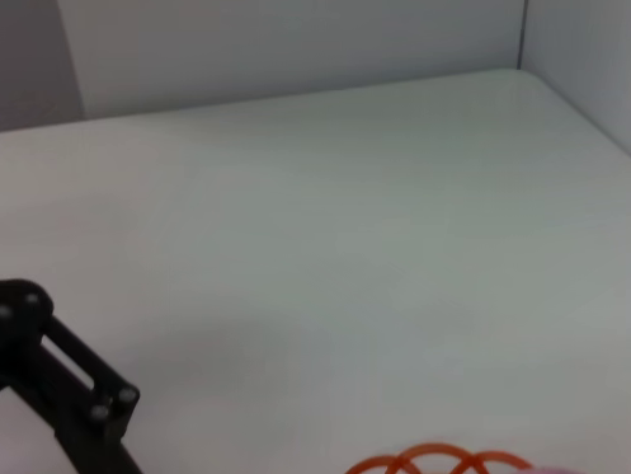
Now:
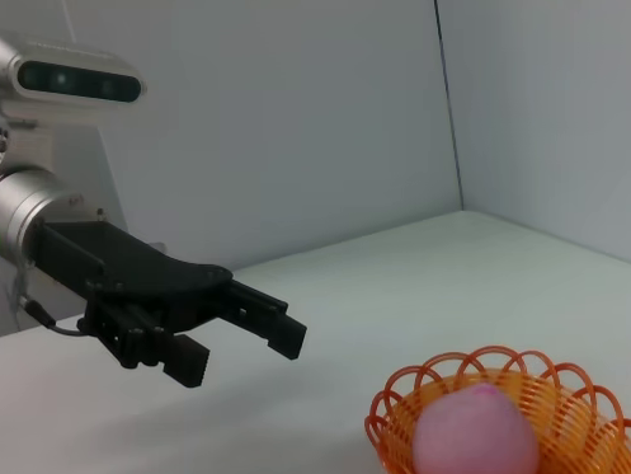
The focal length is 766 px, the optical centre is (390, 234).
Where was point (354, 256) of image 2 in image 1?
[360, 117]
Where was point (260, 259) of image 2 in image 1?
[239, 92]
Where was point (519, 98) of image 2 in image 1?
out of view
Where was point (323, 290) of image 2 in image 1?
[305, 175]
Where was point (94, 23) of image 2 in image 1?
out of view
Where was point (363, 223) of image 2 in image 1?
[382, 64]
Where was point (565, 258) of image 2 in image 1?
out of view
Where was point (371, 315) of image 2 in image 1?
[358, 245]
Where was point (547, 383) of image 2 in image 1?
out of view
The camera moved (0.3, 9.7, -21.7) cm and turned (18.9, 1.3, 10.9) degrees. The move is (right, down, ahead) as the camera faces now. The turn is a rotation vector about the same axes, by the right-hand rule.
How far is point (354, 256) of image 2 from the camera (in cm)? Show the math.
Same point in image 1: (360, 117)
Lens distortion: small
Without the rotation = (360, 117) rotated by (-18.9, -1.3, -10.9) degrees = (345, 380)
Parallax in y = 380 - 256 = 124 px
Pixels from centre = 380 - 234 = 146 px
Depth = (focal length * move down - pixels from centre * move ahead) / parallax = (766 * 9.7 - 146 * (-21.7)) / 124 = (7430.2 - (-3168.2)) / 124 = 10598.4 / 124 = 85.5 cm
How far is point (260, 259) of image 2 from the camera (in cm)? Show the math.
Same point in image 1: (239, 92)
Lens distortion: small
Without the rotation = (239, 92) rotated by (-18.9, -1.3, -10.9) degrees = (221, 379)
Parallax in y = 379 - 259 = 120 px
Pixels from centre = 379 - 234 = 145 px
Depth = (focal length * move down - pixels from centre * move ahead) / parallax = (766 * 9.7 - 145 * (-21.7)) / 120 = (7430.2 - (-3146.5)) / 120 = 10576.7 / 120 = 88.1 cm
